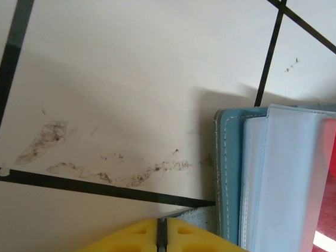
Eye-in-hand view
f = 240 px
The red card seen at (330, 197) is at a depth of 11.7 cm.
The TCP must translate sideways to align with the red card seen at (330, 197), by 8.5 cm right.
